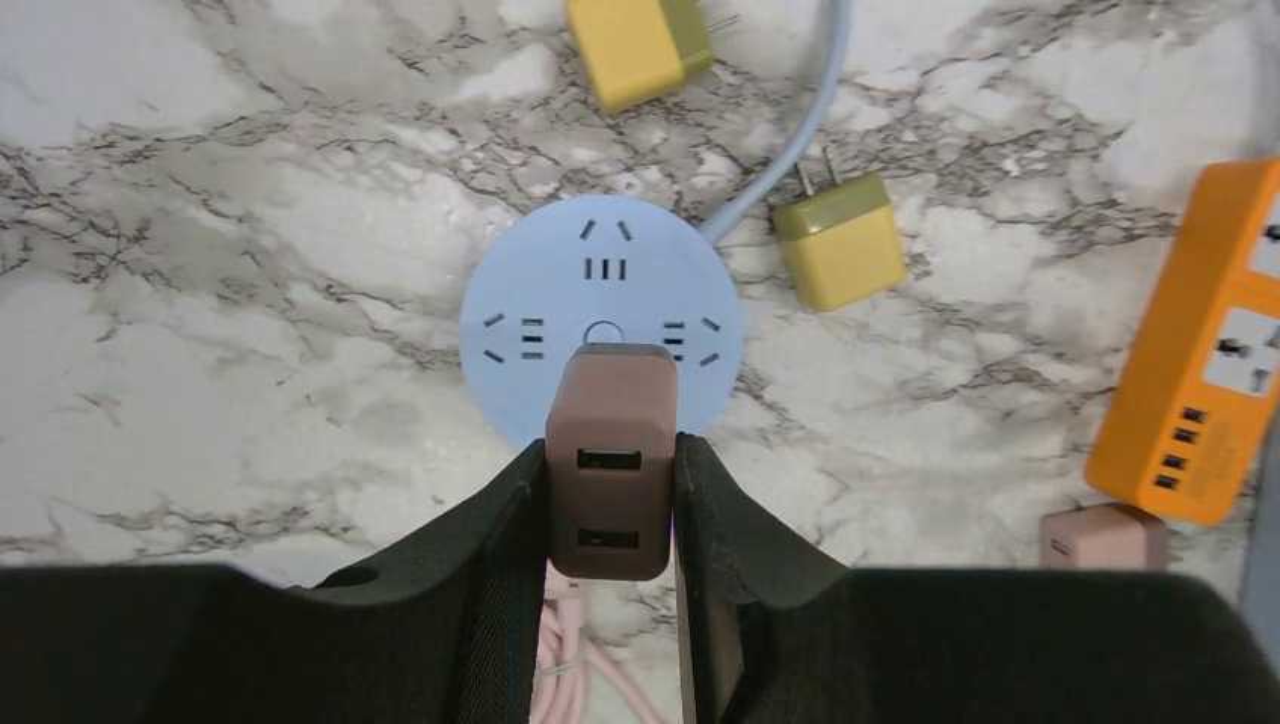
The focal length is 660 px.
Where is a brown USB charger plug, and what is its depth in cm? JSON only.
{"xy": [610, 421], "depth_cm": 12.6}
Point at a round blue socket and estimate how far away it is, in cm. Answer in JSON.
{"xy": [601, 272], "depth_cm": 24.4}
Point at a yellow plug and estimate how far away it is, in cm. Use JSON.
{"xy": [838, 230], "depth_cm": 25.3}
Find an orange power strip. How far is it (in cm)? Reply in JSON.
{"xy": [1193, 403], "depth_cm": 28.0}
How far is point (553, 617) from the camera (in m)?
0.278
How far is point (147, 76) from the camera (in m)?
0.241
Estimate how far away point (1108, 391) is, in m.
0.308
